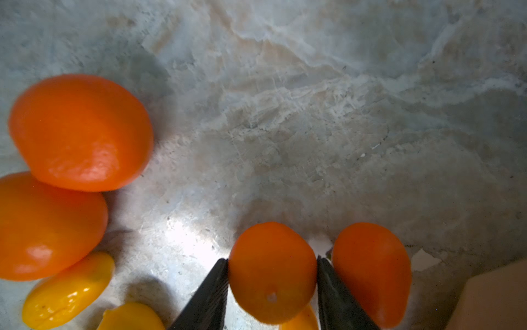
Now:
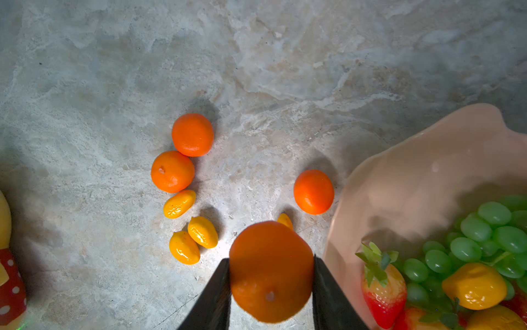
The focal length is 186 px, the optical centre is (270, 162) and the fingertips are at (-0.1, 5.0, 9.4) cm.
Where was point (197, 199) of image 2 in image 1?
[121, 267]
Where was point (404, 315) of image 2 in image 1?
out of view
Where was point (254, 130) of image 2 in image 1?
[251, 129]
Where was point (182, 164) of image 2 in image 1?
[60, 210]
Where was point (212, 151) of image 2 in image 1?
[153, 168]
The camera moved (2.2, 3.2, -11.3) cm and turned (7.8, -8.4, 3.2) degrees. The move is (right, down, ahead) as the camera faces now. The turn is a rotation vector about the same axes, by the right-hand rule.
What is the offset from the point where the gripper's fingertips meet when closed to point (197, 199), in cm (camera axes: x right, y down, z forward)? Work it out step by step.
Match in image 1: (121, 267)
Lens distortion: small
With the camera's turn undone = (121, 267) rotated by (-7.8, 8.4, -3.2) degrees = (157, 298)
Shift in y = 298 - 199 = 99 px
Pixels from centre = 298 - 162 = 136 px
Depth = (focal length * move down - pixels from centre * move ahead) / shift = (186 * 3.2 - 136 * (-11.3)) / 99 = (595.2 - (-1536.8)) / 99 = 2132 / 99 = 21.5 cm
Right of the camera: about -8.6 cm
Down from the camera: about 4.1 cm
Offset = (right, down, depth) - fingertips = (-8.6, 4.1, 21.5) - (-0.1, 5.0, 9.4) = (-8.5, -0.9, 12.1) cm
If I closed now, would that point be between the fingertips? no
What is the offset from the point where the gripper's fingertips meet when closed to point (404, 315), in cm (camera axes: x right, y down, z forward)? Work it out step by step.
Match in image 1: out of view, so can't triangulate
Estimated depth: about 16.3 cm
Right of the camera: about 11.7 cm
Down from the camera: about 12.6 cm
Offset = (right, down, depth) - fingertips = (11.7, 12.6, 16.3) - (-0.1, 5.0, 9.4) = (11.8, 7.6, 6.9) cm
If I closed now, would that point be between the fingertips? no
